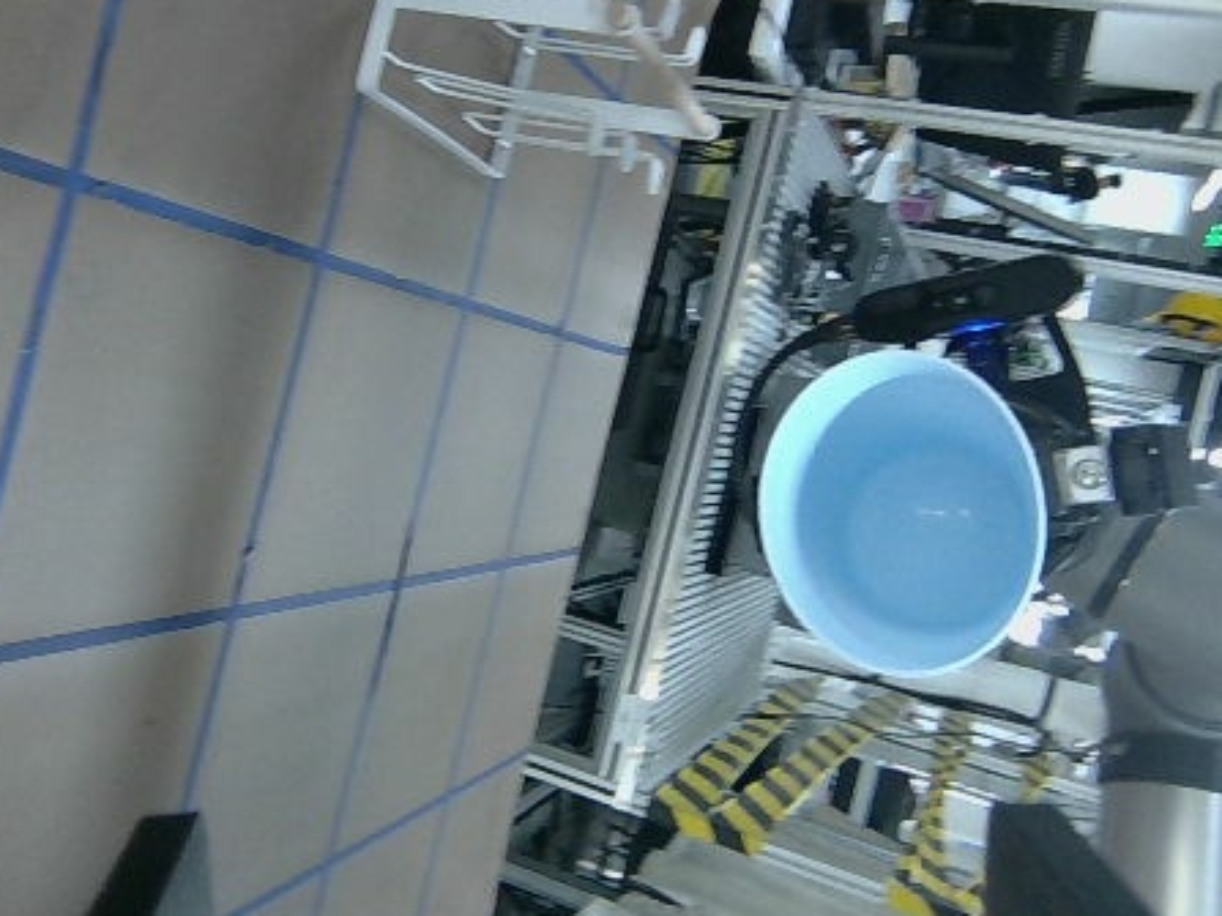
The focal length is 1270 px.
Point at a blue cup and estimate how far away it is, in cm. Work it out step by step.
Pixel: (900, 490)
Edge pixels: (758, 512), (1045, 512)
Size in pixels = 1045 - 758 = 287 px
True size ~ 8.9 cm
Depth = focal length * true size / size in pixels = 1270 * 8.9 / 287 = 39.4 cm
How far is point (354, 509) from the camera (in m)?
0.955
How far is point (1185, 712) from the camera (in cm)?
54.0
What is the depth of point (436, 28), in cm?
90.3
